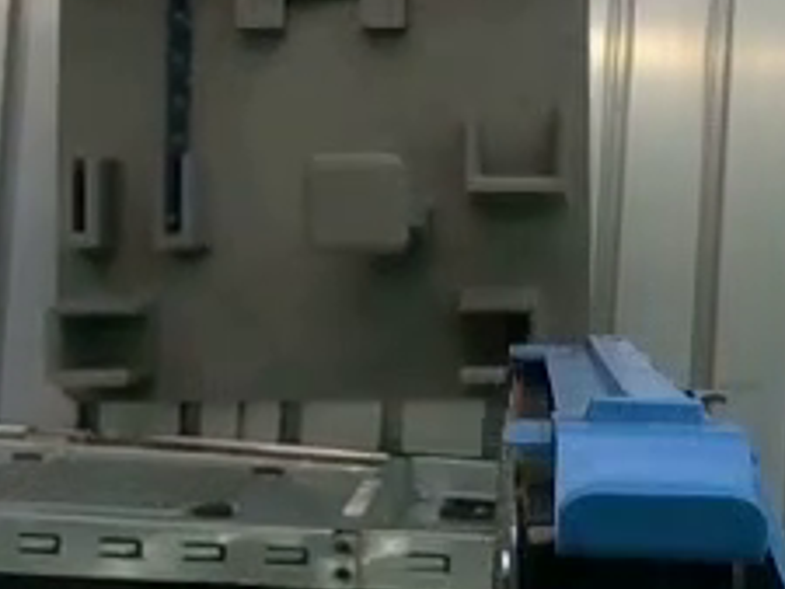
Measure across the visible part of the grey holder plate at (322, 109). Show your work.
True size ≈ 20.8 cm
Opposite edges: (58, 137), (592, 149)
Apparent size = √((592 − 58)² + (149 − 137)²) = 534 px
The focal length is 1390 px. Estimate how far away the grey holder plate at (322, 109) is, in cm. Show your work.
Depth = focal length × true size / apparent size = 1390 × 20.8 / 534 = 54.1 cm
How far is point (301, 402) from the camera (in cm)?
54.2
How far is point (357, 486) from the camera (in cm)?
44.5
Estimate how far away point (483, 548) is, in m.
0.37
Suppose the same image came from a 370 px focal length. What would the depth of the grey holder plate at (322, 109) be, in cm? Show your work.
Depth = focal length × true size / apparent size = 370 × 20.8 / 534 = 14.4 cm
